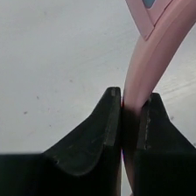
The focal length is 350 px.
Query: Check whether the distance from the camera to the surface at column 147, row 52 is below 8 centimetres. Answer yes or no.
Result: no
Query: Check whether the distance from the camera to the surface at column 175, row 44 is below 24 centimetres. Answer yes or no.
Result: yes
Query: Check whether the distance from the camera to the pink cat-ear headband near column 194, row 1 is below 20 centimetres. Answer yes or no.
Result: yes
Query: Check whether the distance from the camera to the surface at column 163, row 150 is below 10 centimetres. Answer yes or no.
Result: yes
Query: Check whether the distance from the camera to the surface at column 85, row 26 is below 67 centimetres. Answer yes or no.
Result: yes
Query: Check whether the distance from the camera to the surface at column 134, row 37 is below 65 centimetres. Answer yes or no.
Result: yes
